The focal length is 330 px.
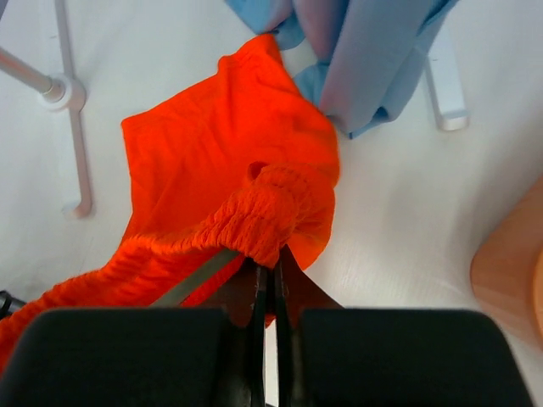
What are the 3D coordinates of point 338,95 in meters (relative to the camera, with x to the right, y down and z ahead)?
(0.051, -0.090, 0.266)

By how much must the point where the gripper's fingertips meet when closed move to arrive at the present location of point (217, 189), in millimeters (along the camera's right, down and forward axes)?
(-71, -42, 274)

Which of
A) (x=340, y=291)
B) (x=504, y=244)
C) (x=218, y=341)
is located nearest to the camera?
(x=218, y=341)

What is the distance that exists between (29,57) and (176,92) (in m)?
0.254

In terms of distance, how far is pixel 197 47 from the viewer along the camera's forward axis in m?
0.471

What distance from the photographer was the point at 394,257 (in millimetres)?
402

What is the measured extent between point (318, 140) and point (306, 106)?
4.5cm

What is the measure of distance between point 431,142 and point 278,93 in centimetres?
20.0

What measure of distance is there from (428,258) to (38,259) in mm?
527

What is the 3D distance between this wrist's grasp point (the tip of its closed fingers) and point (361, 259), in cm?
28.3

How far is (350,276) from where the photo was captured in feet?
1.333

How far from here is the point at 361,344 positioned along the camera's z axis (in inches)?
1.27

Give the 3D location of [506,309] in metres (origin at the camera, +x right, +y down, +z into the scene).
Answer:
(0.200, 0.088, 0.285)

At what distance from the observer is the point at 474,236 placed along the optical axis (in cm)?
39.1

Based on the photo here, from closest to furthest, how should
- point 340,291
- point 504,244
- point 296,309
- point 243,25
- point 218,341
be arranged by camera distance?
point 218,341 < point 296,309 < point 504,244 < point 340,291 < point 243,25

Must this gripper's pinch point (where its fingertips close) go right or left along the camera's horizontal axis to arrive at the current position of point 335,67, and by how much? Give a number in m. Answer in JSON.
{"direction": "right", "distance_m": 0.043}

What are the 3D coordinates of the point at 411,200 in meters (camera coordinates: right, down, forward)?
(0.167, -0.008, 0.406)

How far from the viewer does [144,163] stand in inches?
17.74

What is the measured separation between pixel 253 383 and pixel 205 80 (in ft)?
1.487

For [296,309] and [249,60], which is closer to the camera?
[296,309]

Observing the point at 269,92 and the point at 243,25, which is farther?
the point at 243,25

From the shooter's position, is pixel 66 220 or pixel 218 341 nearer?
pixel 218 341

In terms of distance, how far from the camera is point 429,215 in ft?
1.316

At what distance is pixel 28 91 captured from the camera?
502 millimetres

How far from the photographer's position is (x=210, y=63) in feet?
1.527

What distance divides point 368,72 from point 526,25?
347 millimetres

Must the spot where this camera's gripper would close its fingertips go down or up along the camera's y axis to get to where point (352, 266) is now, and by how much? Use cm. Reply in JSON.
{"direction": "down", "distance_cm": 5.4}
